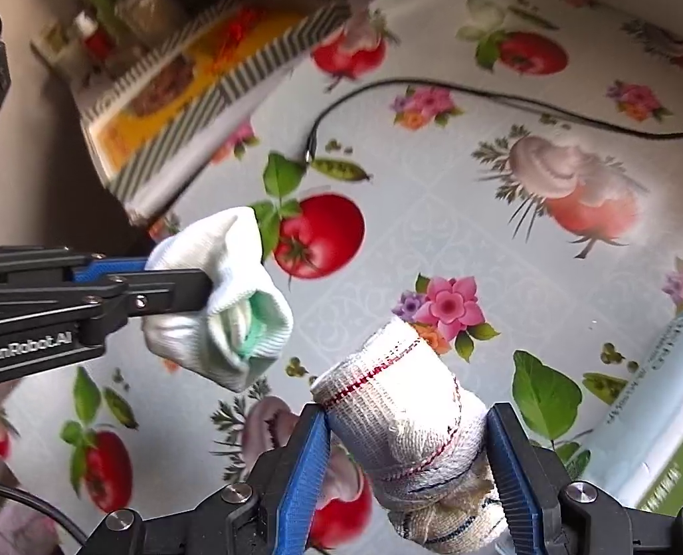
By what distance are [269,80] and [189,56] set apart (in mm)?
195

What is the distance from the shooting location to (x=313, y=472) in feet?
0.32

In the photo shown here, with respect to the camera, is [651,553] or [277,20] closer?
[651,553]

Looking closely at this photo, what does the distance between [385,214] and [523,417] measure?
0.515 ft

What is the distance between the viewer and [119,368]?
299mm

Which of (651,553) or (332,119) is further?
(332,119)

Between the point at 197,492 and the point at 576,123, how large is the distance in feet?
1.25

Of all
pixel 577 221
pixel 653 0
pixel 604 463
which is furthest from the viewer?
pixel 653 0

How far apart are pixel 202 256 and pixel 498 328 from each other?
0.16 m

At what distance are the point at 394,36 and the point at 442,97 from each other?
0.09 m

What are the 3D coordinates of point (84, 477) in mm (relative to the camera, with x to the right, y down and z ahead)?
(-230, 162, 271)

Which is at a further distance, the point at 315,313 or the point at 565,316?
the point at 315,313

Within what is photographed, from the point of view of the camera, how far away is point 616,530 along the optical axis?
0.172 ft

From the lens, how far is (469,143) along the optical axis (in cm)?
27.7

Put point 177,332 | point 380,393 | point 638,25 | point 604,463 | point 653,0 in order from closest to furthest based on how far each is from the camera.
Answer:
point 380,393 < point 604,463 < point 177,332 < point 653,0 < point 638,25

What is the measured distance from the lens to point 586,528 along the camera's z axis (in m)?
0.06

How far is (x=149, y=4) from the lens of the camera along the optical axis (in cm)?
45.6

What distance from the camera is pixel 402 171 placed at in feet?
0.93

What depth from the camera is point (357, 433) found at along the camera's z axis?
0.11 m

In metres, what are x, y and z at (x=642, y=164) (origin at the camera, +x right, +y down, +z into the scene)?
(0.212, -0.088, 0.229)

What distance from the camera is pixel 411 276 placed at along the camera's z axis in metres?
0.25

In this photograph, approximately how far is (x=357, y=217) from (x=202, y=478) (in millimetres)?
206

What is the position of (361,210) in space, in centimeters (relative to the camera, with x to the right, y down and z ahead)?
(1.3, -4.6, 28.0)
